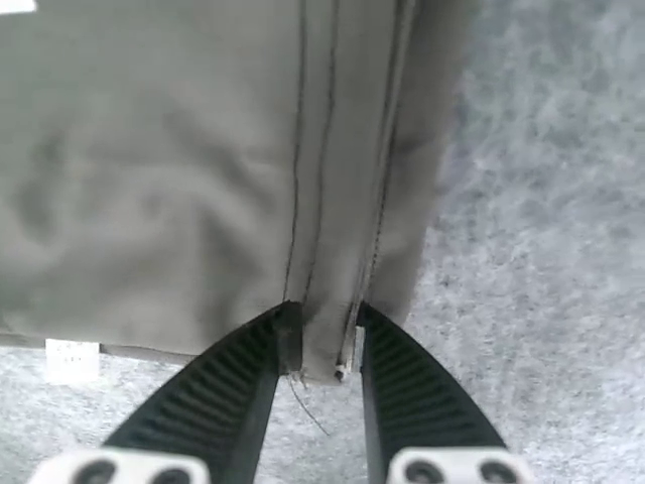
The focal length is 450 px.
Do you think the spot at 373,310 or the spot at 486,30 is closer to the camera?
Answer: The spot at 486,30.
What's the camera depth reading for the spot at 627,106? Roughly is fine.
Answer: 10 centimetres.
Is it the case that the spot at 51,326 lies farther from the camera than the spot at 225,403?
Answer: Yep.
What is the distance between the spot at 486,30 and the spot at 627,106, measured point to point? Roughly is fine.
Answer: 4 centimetres.
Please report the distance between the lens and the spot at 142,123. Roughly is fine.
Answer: 11 centimetres.
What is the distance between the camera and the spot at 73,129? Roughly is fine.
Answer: 11 centimetres.
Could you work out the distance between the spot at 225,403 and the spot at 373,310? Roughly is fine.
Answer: 5 centimetres.
